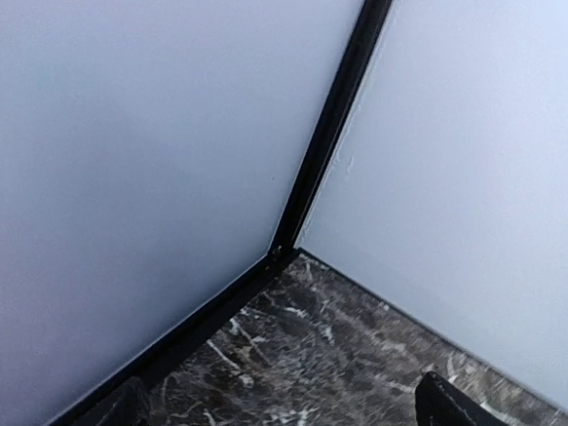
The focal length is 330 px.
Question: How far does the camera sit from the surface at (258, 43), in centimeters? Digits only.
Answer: 25.1

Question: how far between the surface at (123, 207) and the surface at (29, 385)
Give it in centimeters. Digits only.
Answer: 16.2

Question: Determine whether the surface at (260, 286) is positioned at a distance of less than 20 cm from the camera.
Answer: no

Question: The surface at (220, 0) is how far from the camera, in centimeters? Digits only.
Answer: 18.8

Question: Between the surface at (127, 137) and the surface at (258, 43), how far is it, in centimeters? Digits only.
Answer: 13.7

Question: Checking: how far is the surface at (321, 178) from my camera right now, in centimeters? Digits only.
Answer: 50.4

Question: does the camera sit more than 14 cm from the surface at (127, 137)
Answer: yes

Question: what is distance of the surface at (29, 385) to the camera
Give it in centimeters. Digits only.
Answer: 17.9

